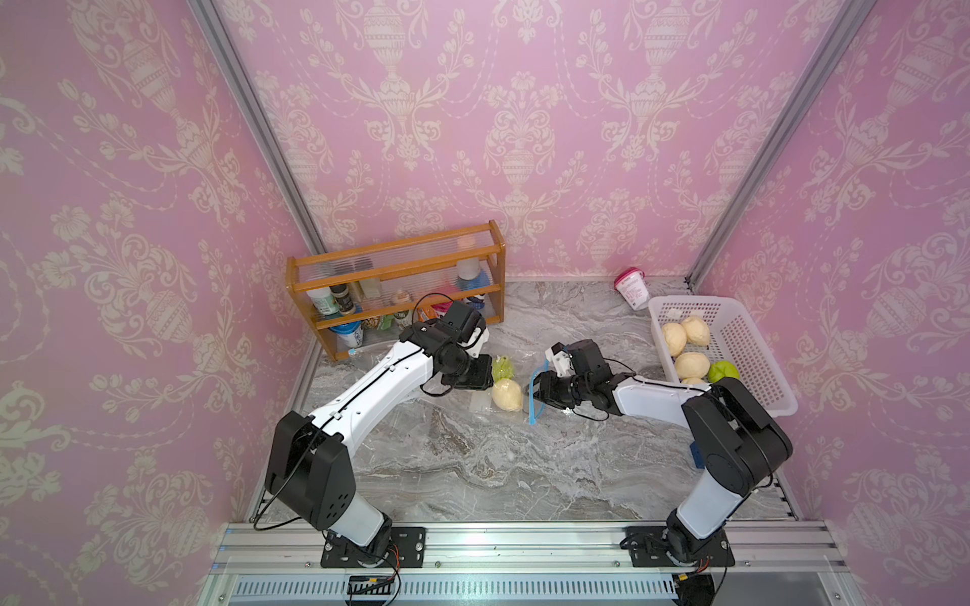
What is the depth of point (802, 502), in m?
0.83
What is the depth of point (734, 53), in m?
0.76
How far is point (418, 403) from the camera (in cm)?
94.6
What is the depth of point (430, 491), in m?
0.83
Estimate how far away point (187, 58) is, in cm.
68.1
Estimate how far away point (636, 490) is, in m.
0.82
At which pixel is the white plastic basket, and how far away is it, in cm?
(734, 339), 102.9 cm
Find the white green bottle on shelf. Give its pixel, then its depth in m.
(323, 299), 0.904 m
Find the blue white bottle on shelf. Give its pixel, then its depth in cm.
(471, 276), 101.8 cm
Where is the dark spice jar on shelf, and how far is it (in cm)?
(340, 291), 88.3 cm
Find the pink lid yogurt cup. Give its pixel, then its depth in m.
(630, 281), 1.134 m
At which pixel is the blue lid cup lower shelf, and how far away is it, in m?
(351, 334), 0.978 m
